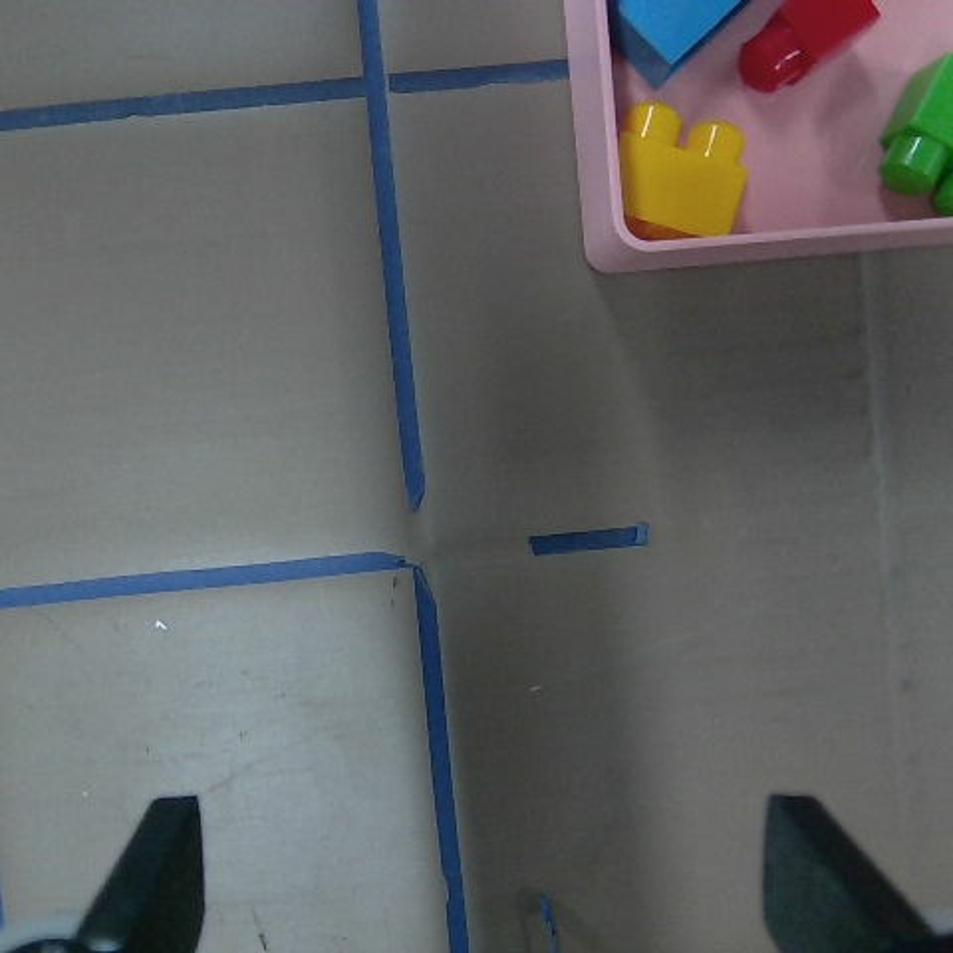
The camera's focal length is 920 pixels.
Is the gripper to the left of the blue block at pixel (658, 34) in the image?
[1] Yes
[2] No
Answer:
1
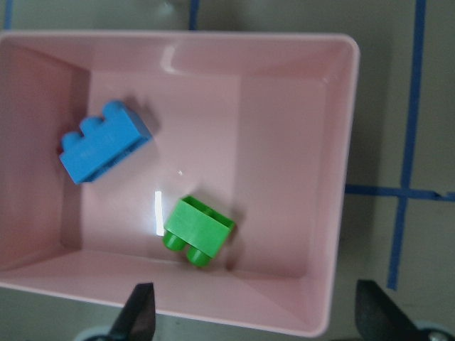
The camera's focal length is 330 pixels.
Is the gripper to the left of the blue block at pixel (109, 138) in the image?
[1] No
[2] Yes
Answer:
1
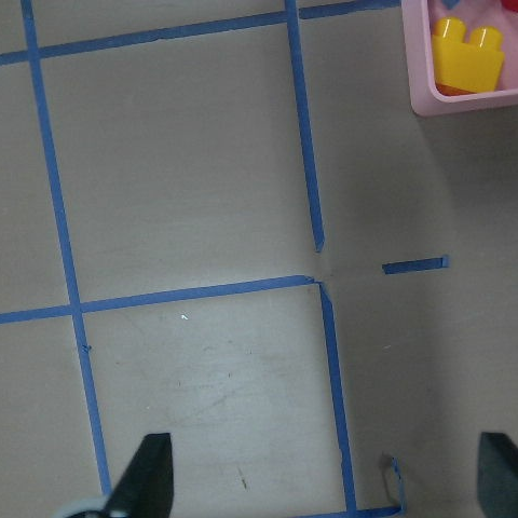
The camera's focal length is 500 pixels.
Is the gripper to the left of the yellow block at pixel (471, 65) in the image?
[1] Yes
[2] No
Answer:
1
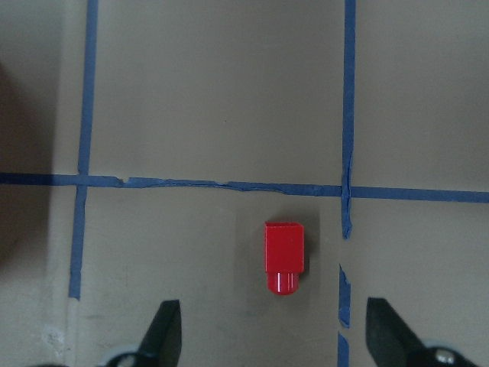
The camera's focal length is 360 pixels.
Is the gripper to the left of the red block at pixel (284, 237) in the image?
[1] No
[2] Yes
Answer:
2
